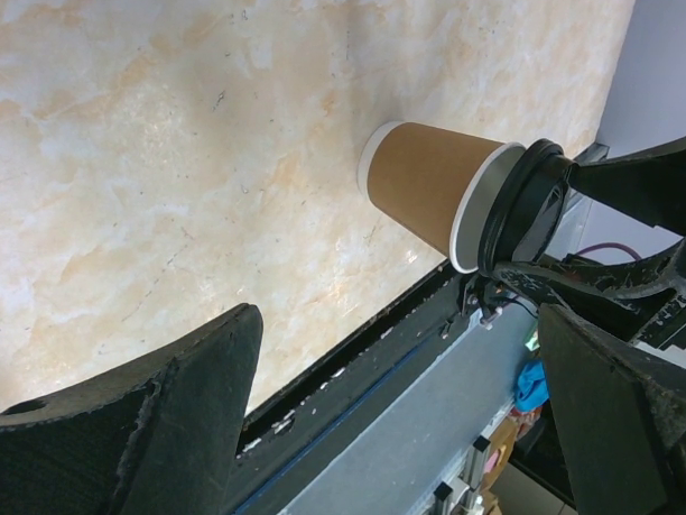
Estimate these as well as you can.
**Question:** How far do you reckon point (x=155, y=203) is from point (x=392, y=325)?
(A) 15.5 cm
(B) 28.7 cm
**Answer:** (B) 28.7 cm

**Question:** How far do you reckon point (x=673, y=152) is from point (x=665, y=168)? [cm]
**Answer:** 1.0 cm

**Question:** How far do you reckon point (x=474, y=150) is from point (x=437, y=494)?
(A) 75.6 cm
(B) 636.6 cm
(C) 153.8 cm
(D) 312.9 cm
**Answer:** (A) 75.6 cm

**Question:** Find the distance between point (x=437, y=494) and the camera.
(A) 9.3 cm
(B) 19.5 cm
(C) 85.1 cm
(D) 40.7 cm
**Answer:** (C) 85.1 cm

**Question:** the camera and point (x=392, y=325) more than 23 cm apart?
(A) No
(B) Yes
**Answer:** (B) Yes

**Question:** Point (x=155, y=203) is how far from the camera?
(A) 5.7 cm
(B) 11.7 cm
(C) 24.1 cm
**Answer:** (C) 24.1 cm

**Question:** How far does point (x=673, y=152) lie from the point of view of this shot?
(A) 5.6 cm
(B) 23.5 cm
(C) 11.5 cm
(D) 2.7 cm
**Answer:** (B) 23.5 cm

